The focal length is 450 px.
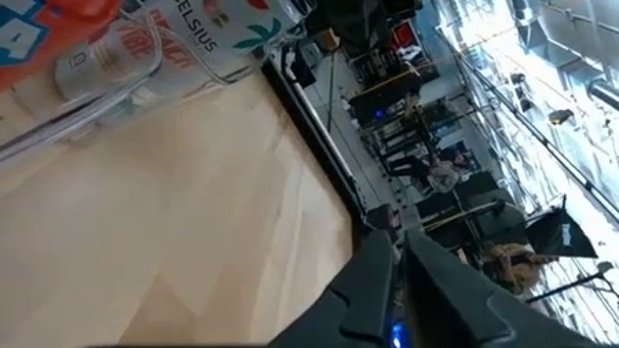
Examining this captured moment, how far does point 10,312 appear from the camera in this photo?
0.21m

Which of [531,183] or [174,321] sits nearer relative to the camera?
[174,321]

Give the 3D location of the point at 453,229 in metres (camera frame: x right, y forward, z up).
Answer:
(1.357, 4.140, -0.518)

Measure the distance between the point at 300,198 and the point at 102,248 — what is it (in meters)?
0.36

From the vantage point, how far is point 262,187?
51.1cm

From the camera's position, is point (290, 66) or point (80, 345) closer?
point (80, 345)

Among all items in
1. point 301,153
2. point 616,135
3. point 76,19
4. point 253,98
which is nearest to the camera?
point 76,19

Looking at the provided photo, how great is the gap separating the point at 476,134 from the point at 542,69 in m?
1.04

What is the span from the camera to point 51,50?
0.534 feet

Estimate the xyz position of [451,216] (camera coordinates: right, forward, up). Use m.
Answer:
(1.363, 4.199, -0.406)

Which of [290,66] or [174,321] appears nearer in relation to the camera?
[174,321]

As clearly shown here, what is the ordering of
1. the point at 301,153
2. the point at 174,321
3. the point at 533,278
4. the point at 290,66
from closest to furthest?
the point at 174,321 → the point at 301,153 → the point at 290,66 → the point at 533,278

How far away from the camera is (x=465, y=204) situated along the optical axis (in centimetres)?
420.9

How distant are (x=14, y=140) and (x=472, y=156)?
484.8 cm

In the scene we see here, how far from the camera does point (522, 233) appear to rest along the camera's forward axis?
12.073ft

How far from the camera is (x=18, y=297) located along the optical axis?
0.22 meters

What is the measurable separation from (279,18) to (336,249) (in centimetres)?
44.1

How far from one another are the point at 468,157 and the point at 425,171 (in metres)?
0.50

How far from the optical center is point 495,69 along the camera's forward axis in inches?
190.82

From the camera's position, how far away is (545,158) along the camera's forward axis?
4836mm

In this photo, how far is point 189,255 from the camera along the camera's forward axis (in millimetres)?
339

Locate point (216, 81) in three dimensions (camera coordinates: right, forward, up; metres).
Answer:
(-0.059, 0.297, 0.059)
